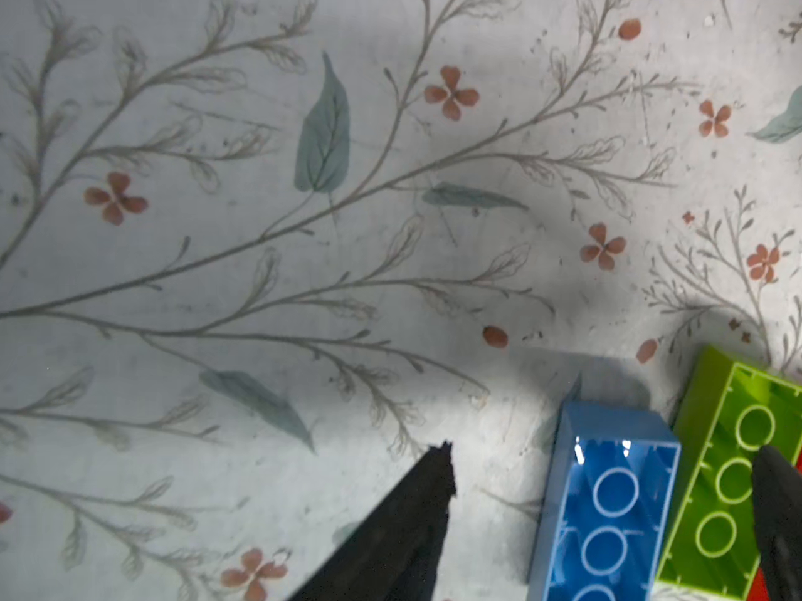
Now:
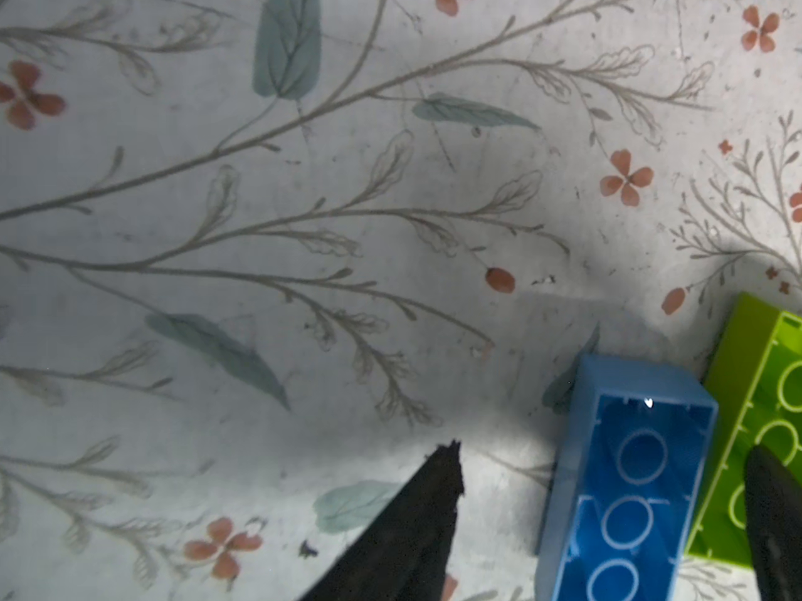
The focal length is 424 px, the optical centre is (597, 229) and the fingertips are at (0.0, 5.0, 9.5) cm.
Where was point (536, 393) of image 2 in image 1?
[526, 436]
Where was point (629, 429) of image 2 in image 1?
[604, 467]
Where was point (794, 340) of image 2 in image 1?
[751, 386]
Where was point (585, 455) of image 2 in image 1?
[566, 491]
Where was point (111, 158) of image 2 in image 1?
[180, 245]
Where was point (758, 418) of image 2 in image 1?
[720, 456]
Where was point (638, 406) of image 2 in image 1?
[612, 447]
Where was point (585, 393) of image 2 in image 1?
[566, 435]
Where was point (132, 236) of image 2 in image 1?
[193, 307]
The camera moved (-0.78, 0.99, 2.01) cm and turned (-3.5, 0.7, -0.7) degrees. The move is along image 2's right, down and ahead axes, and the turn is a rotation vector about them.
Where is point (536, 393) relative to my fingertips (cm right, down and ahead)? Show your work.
Same point in image 1: (526, 436)
Lens distortion: small
Without the rotation = (526, 436) rotated by (3.5, -0.7, 0.7) degrees = (520, 404)
Disparity in x = 520 - 536 = -16 px
Pixels from centre = 520 - 597 = -77 px
Depth = (focal length * move right - pixels from centre * move ahead) / disparity = (424 * (-0.78) - (-77) * 2.01) / (-16) = (-330.72 - (-154.77)) / (-16) = -175.95 / (-16) = 11.0 cm
Right of the camera: about -1.6 cm
Down from the camera: about 4.0 cm
Offset = (right, down, depth) - fingertips = (-1.6, 4.0, 11.0) - (0.0, 5.0, 9.5) = (-1.6, -1.0, 1.5) cm
Between the fingers? no
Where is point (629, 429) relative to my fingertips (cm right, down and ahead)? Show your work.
Same point in image 1: (604, 467)
Lens distortion: small
Without the rotation = (604, 467) rotated by (3.5, -0.7, 0.7) degrees = (596, 434)
Disparity in x = 596 - 629 = -33 px
Pixels from centre = 596 - 597 = -1 px
Depth = (focal length * move right - pixels from centre * move ahead) / disparity = (424 * (-0.78) - (-1) * 2.01) / (-33) = (-330.72 - (-2.01)) / (-33) = -328.71 / (-33) = 10.0 cm
Right of the camera: about 0.7 cm
Down from the camera: about 4.4 cm
Offset = (right, down, depth) - fingertips = (0.7, 4.4, 10.0) - (0.0, 5.0, 9.5) = (0.7, -0.6, 0.5) cm
Between the fingers? maybe
